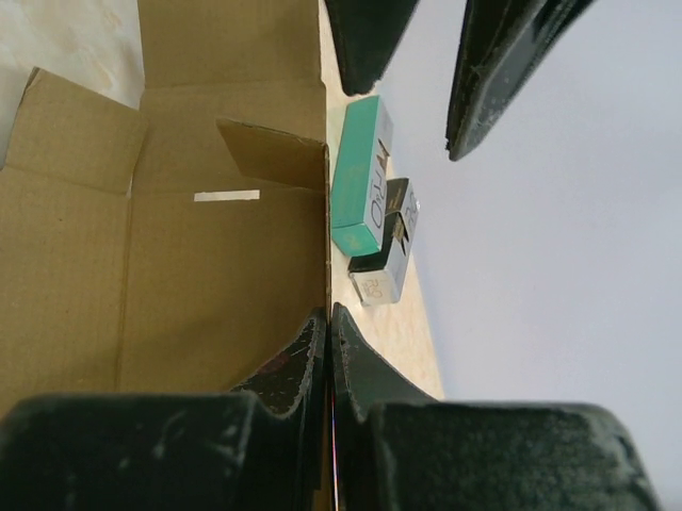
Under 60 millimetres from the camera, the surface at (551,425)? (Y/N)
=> Y
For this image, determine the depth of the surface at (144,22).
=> 197 millimetres or so.
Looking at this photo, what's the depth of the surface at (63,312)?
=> Around 158 millimetres.
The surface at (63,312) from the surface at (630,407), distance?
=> Looks like 725 millimetres.
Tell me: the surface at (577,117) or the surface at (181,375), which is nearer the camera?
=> The surface at (181,375), it seems.
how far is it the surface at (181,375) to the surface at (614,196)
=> approx 573 millimetres
